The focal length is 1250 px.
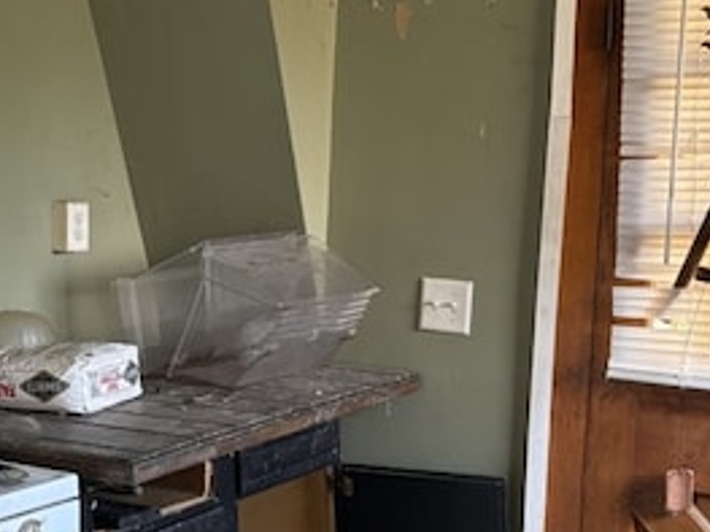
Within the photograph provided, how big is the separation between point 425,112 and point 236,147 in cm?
43

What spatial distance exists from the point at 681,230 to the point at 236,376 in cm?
93

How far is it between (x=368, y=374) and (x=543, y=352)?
15.4 inches

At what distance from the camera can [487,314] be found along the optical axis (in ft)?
9.15

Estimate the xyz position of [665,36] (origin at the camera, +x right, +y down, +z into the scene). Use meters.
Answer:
(0.58, -0.44, 2.54)

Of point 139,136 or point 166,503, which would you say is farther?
point 139,136

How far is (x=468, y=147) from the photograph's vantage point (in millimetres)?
2791

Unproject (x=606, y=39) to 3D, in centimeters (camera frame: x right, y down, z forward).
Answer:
(49, -45, 261)

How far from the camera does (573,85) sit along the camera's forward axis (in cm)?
265

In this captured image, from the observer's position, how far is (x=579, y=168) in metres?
2.65

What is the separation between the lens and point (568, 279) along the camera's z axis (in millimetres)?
2675

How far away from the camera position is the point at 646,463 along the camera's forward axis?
8.65 feet

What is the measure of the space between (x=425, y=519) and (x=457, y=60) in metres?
1.01

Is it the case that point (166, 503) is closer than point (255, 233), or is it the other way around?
point (166, 503)

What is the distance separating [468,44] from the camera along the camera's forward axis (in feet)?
9.12

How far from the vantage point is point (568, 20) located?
8.68 feet

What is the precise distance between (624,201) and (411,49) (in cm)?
59

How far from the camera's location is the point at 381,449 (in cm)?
293

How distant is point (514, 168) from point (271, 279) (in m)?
0.56

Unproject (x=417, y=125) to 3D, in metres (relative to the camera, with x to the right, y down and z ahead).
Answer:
(0.13, -0.31, 2.85)
